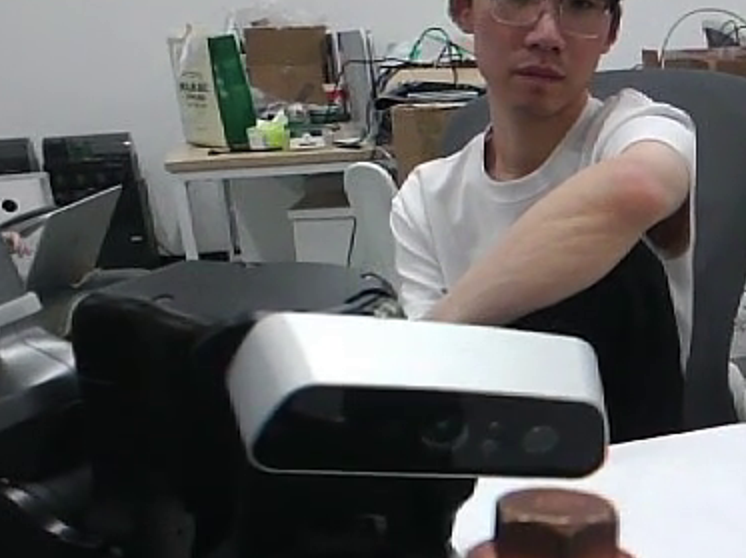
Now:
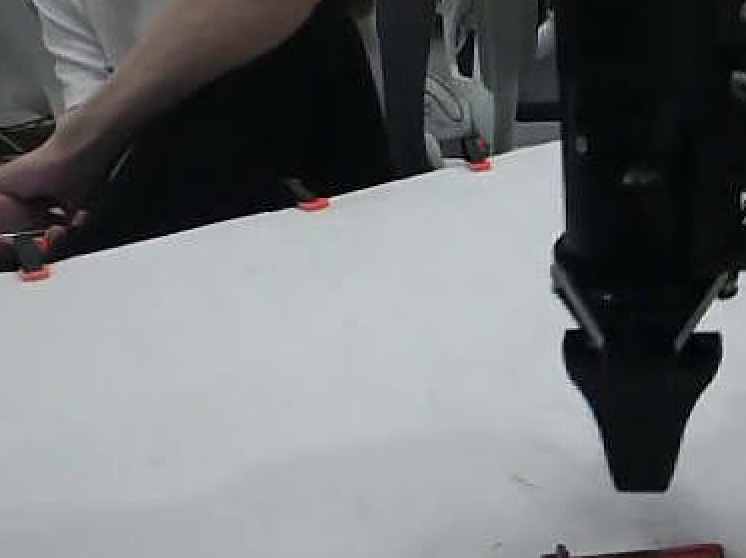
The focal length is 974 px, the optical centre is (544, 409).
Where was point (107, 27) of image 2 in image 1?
[448, 254]
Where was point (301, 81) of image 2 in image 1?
[603, 323]
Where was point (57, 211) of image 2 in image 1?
hidden
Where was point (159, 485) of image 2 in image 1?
out of view
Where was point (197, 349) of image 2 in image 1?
out of view
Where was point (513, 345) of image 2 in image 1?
out of view
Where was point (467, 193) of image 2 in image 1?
out of view
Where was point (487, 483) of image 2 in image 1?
out of view
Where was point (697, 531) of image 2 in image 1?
out of view
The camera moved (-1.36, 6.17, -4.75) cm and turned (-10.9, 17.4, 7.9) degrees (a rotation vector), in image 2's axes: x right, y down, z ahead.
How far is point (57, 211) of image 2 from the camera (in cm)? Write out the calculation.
Match in image 1: hidden, so can't triangulate
Depth ≈ 85.0 cm
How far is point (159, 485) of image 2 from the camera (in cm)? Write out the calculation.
Match in image 1: out of view, so can't triangulate
Depth ≈ 44.7 cm
